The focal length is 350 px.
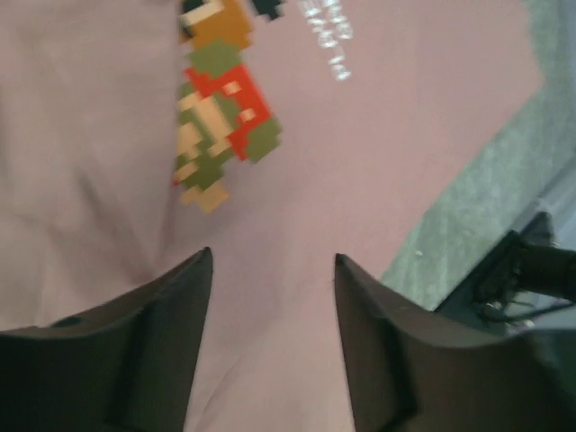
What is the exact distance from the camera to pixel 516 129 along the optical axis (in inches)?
17.99

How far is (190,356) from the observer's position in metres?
0.117

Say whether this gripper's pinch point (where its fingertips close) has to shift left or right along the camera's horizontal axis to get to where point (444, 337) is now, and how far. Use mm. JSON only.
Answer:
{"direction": "right", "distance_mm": 36}

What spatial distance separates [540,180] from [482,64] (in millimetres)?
217

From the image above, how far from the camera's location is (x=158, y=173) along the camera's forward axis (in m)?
0.211

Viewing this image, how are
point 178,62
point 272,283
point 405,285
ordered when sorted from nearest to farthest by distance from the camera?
point 178,62 → point 272,283 → point 405,285

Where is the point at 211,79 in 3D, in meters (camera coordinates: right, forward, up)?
(-0.049, 0.229, 0.090)

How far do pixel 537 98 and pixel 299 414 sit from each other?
1.672 feet

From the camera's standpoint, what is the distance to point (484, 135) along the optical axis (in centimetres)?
41.5

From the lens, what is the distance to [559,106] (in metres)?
0.523

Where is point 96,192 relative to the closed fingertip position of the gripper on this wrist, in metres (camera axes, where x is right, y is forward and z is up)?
(-0.098, 0.042, 0.032)

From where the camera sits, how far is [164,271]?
8.71 inches

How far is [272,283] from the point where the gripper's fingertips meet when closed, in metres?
0.121

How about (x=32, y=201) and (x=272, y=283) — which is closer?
(x=32, y=201)

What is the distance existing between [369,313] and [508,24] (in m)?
0.496

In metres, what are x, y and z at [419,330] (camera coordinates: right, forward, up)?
(0.027, 0.072, -0.023)

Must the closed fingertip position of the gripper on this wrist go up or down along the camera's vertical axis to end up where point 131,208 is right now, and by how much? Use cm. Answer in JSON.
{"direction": "up", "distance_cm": 2.3}

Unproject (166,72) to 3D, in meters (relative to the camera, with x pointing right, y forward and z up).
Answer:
(-0.070, 0.202, 0.084)

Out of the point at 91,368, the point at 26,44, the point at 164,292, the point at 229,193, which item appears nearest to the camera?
the point at 91,368

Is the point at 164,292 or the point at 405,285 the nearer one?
the point at 164,292

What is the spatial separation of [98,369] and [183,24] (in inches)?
8.48

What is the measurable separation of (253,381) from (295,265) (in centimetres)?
9.1

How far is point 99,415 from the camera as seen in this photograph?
0.219ft

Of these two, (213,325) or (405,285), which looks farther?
(405,285)

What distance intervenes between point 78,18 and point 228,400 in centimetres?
25.1

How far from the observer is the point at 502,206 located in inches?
17.82

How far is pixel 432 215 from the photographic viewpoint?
37.2 cm
